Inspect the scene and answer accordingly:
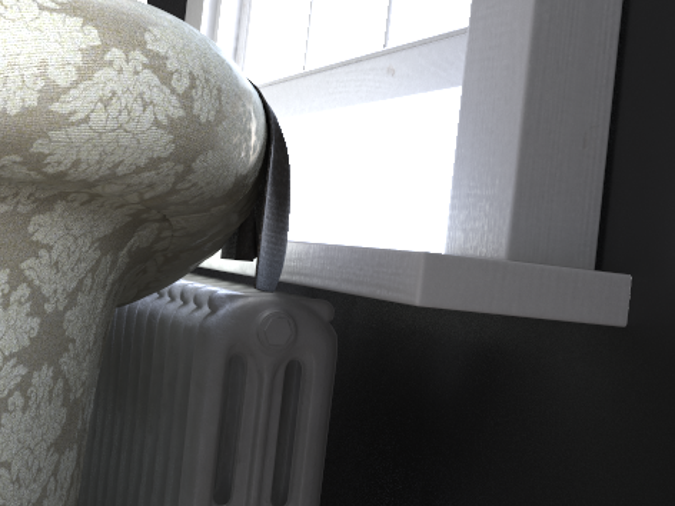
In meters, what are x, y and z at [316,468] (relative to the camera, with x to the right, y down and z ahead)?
(-0.04, 0.36, 2.12)

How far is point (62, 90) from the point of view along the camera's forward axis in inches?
43.1

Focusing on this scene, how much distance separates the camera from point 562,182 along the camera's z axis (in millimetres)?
1696

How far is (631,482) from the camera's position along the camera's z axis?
1.61 metres

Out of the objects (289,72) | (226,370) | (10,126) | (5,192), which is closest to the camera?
(10,126)

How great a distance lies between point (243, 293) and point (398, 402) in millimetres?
365

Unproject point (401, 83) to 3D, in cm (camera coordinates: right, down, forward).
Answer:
(11, -30, 223)

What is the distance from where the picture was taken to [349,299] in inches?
98.1

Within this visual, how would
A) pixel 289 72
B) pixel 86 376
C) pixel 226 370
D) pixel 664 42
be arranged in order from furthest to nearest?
1. pixel 289 72
2. pixel 226 370
3. pixel 664 42
4. pixel 86 376

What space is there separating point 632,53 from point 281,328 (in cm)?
71

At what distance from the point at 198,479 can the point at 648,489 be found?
76 cm

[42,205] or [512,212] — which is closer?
[42,205]

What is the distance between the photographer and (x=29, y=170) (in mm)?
1145

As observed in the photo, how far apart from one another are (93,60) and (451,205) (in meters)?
0.82

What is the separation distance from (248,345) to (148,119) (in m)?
0.93

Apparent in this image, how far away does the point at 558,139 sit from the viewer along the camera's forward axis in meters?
1.69

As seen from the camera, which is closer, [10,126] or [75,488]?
[10,126]

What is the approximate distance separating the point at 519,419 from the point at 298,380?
464 millimetres

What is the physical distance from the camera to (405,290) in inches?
61.9

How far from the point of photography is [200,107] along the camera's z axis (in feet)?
4.08

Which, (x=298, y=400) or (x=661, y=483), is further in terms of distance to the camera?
(x=298, y=400)

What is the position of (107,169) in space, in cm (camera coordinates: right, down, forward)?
(-22, -8, 120)

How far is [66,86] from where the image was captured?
110cm
